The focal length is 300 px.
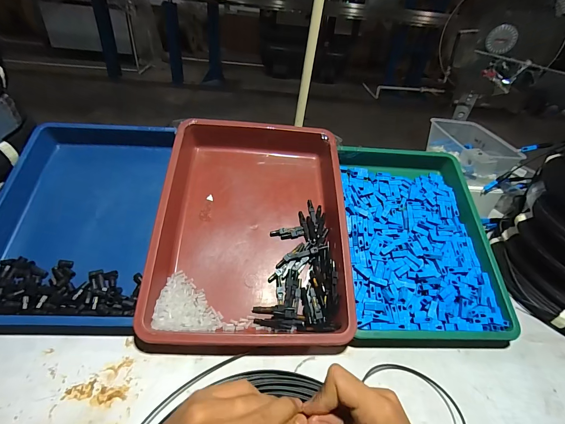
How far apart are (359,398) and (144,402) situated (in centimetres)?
23.4

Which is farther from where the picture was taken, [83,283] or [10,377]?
[83,283]

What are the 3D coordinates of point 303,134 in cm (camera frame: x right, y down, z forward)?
(3.8, -13.8, 53.3)

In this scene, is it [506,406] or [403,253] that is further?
[403,253]

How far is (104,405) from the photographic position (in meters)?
0.31

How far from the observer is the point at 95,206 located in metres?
0.46

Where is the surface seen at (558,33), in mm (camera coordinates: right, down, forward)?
(1087, -705, 1176)

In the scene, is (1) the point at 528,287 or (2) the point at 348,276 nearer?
(2) the point at 348,276

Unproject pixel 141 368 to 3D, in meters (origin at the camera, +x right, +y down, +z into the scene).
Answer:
(-0.163, 0.181, 0.347)

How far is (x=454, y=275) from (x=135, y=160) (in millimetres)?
535

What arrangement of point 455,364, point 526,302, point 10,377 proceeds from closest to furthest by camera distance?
point 10,377, point 455,364, point 526,302

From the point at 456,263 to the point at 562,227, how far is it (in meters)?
0.14

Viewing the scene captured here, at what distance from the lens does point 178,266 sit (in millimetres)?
426

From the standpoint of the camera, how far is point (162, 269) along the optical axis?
0.40 m

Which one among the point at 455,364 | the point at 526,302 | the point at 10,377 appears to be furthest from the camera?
the point at 526,302

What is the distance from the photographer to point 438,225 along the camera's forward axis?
1.616ft

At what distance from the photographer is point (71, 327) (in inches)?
14.51

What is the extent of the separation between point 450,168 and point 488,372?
0.33m

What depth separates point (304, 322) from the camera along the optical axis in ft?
1.32

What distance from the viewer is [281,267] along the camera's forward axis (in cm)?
44.2

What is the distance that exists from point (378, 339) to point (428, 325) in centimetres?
7.3

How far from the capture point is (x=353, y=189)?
20.30 inches

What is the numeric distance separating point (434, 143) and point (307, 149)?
327 millimetres
